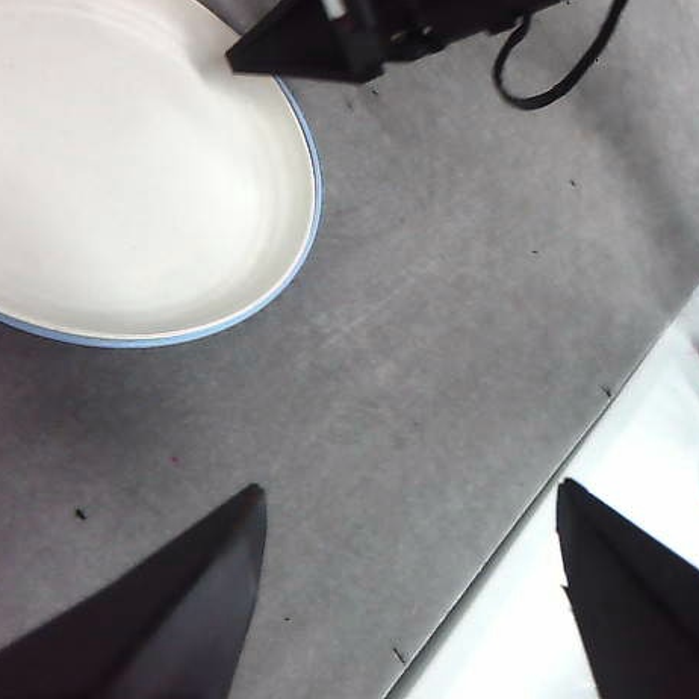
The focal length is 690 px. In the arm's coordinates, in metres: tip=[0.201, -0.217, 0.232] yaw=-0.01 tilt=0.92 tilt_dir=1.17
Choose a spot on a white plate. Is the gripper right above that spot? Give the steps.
White plate: at (121, 191)
Going straight down, the gripper lands at: (196, 608)
Error right in the image ≈ -0.063 m
Error up in the image ≈ 0.176 m
Image right, in the arm's axes = (cos(yaw), sin(yaw)) = (cos(-0.01), sin(-0.01)) = (1.000, -0.010)
Image up, in the arm's axes = (-sin(yaw), cos(yaw)) = (0.010, 1.000)
Move = error right * image right + error up * image up = -0.063 * (1.000, -0.010) + 0.176 * (0.010, 1.000) = (-0.061, 0.177) m
Target = tip + move = (0.201, -0.217) + (-0.061, 0.177) = (0.140, -0.040) m
Distance to move = sqrt((-0.061)^2 + 0.177^2) = 0.187 m
Lined up (within 0.02 m)? 0.187 >= 0.02, so no
